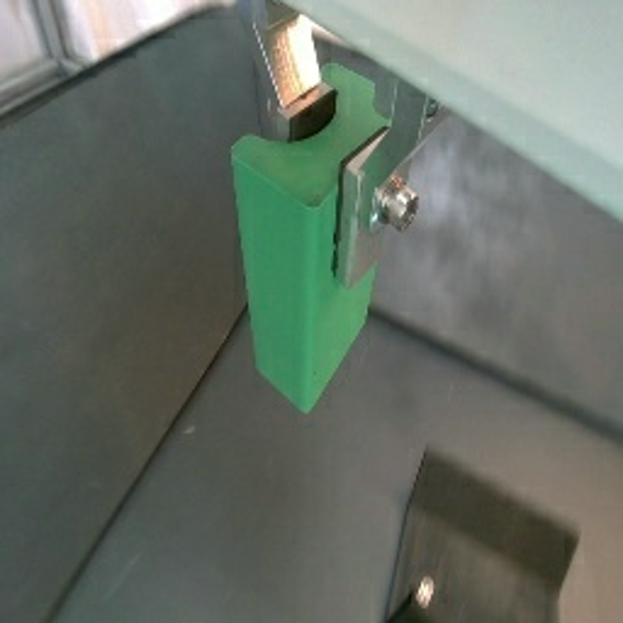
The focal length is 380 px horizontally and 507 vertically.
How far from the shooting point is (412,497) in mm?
315

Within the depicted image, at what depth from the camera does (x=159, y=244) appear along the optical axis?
1.130ft

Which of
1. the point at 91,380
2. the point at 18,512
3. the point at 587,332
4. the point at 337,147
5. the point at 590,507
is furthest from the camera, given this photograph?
the point at 587,332

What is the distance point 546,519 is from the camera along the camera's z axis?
0.946ft

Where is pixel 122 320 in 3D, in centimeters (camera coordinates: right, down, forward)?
(-14.9, 0.4, 31.2)

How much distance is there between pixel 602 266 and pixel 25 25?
2.916 feet

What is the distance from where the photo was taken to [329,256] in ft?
0.443

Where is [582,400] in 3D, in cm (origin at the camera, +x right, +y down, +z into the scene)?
(27.9, 6.5, 37.8)

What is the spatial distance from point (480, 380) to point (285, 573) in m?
0.247

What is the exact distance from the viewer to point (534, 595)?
28.7cm

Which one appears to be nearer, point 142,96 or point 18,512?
point 18,512

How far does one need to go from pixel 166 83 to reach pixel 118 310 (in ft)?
0.581

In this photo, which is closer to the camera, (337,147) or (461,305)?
(337,147)

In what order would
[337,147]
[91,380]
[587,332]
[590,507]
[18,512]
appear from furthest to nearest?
1. [587,332]
2. [590,507]
3. [91,380]
4. [18,512]
5. [337,147]

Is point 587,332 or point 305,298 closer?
point 305,298

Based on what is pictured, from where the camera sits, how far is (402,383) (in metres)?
0.387

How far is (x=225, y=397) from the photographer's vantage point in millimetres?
361

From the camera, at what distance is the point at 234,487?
31.7 centimetres

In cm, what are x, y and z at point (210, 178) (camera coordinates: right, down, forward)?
(-9.7, -10.5, 39.4)

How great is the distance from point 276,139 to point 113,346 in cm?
23.6

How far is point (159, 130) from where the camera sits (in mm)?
357

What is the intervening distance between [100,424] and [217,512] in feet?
0.342

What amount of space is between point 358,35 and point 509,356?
0.383 m
